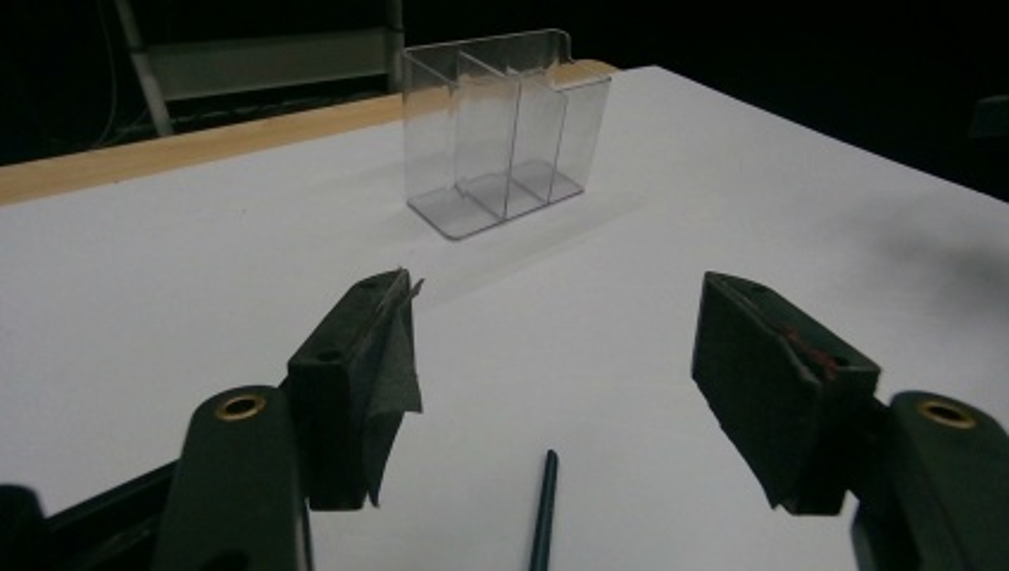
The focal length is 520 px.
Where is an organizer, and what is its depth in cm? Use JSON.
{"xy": [503, 101], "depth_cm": 29.0}
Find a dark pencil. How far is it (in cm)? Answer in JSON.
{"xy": [543, 517], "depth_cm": 20.0}
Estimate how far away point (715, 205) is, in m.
0.402
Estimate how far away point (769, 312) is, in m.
0.082
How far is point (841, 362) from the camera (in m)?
0.068
